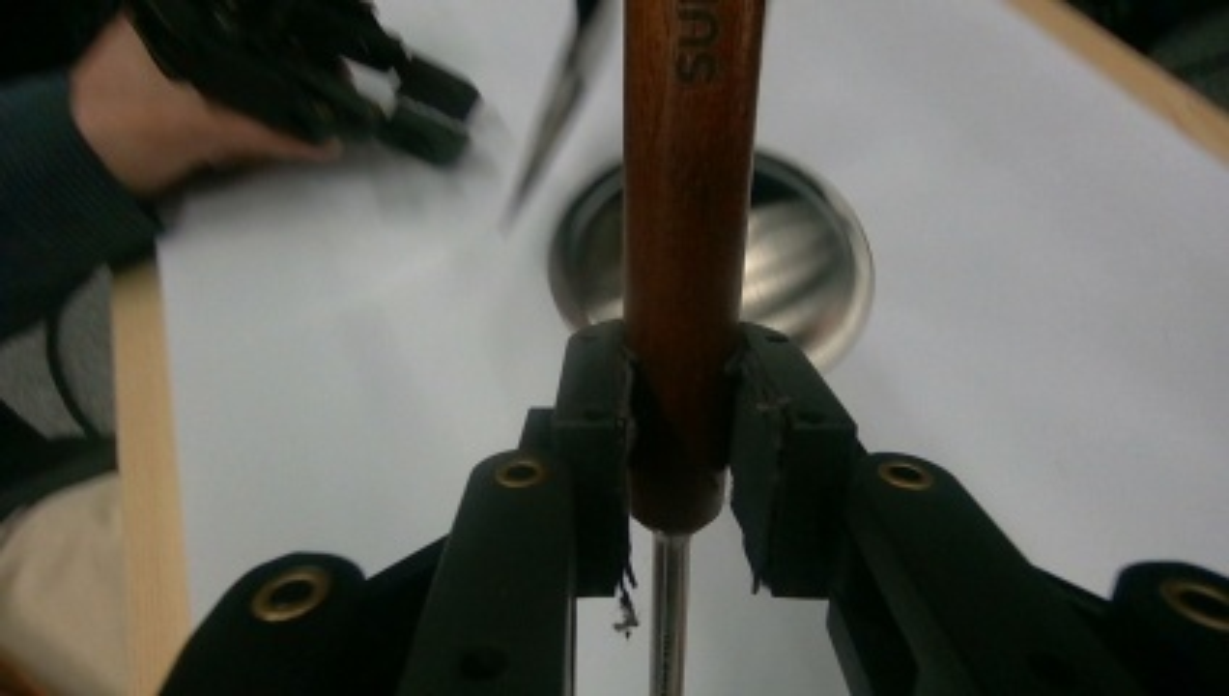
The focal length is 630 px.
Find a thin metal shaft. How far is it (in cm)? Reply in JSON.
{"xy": [671, 543], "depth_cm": 10.7}
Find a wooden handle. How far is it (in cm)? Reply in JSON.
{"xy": [694, 39], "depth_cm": 7.7}
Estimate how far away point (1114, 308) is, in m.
0.27
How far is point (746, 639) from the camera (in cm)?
21.3
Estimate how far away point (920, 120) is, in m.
0.34
